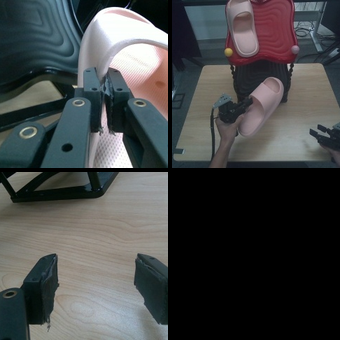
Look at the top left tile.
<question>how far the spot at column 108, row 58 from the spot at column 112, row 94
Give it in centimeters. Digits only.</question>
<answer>2.9</answer>
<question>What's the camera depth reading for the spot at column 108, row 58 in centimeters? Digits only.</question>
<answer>10.3</answer>
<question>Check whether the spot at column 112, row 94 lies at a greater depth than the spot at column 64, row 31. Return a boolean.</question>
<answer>false</answer>
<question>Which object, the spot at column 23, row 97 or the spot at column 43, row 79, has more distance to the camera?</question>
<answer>spot at column 23, row 97</answer>
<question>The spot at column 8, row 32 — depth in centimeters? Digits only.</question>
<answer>24.9</answer>
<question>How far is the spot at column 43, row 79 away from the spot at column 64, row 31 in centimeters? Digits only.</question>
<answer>14.8</answer>
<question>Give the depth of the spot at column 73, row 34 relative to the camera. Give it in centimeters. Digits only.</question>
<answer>35.3</answer>
